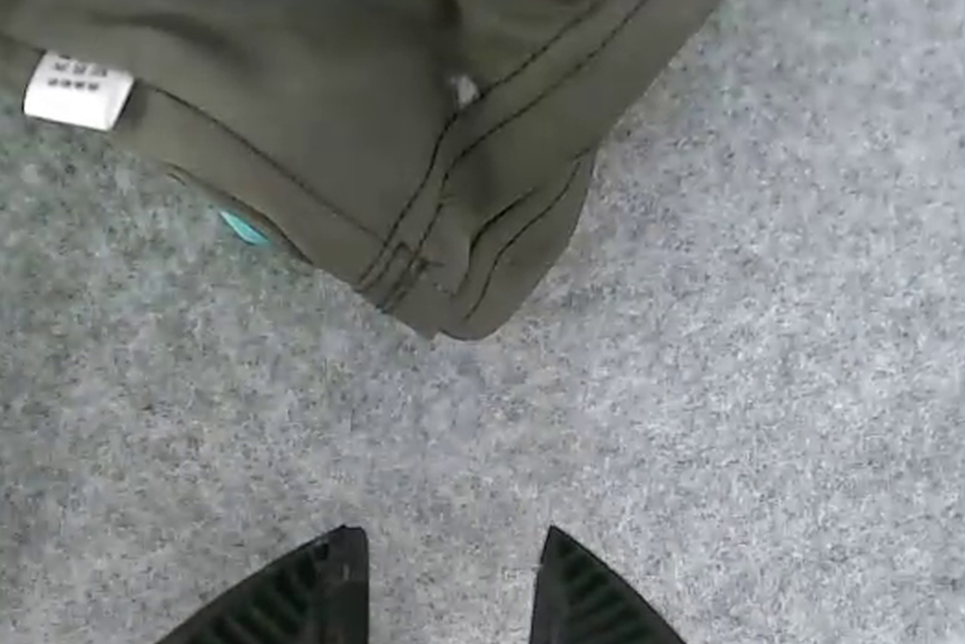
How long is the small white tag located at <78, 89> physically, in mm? 16 mm
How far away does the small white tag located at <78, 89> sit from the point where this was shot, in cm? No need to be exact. 14 cm
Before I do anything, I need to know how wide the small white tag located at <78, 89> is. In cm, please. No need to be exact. 1 cm
